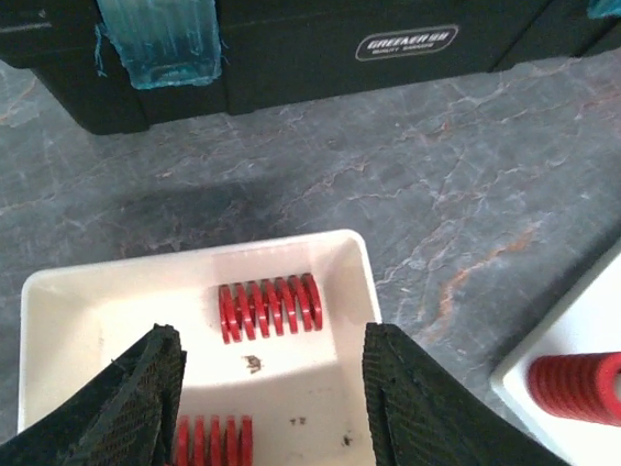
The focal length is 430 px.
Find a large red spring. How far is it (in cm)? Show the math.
Location: (255, 306)
Endpoints: (220, 315), (320, 300)
Size in pixels = √((320 - 220)² + (315 - 300)²) = 101 px
True size ≈ 5.1 cm
Depth = focal length × true size / size in pixels = 430 × 5.1 / 101 = 21.7 cm
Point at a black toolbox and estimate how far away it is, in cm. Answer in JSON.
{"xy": [319, 22], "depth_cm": 21.8}
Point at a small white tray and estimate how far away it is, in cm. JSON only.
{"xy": [87, 311], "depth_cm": 22.4}
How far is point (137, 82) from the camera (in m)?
0.212
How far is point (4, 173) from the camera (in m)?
0.271
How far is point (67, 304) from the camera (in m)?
0.203
